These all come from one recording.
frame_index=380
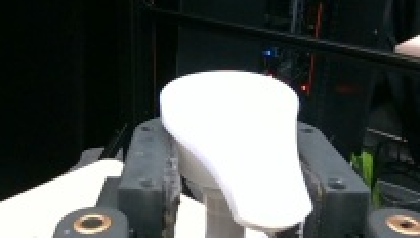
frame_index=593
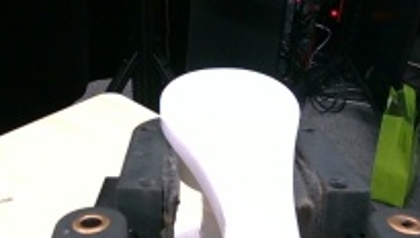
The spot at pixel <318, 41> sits 1.97 m from the camera.
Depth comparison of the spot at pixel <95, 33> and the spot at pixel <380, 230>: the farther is the spot at pixel <95, 33>.
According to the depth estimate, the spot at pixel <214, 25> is 1.62 m from the camera.
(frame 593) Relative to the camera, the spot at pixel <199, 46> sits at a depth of 1.69 m.
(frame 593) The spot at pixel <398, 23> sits 1.50 m from the camera.
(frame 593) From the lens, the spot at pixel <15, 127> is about 1.36 m away.
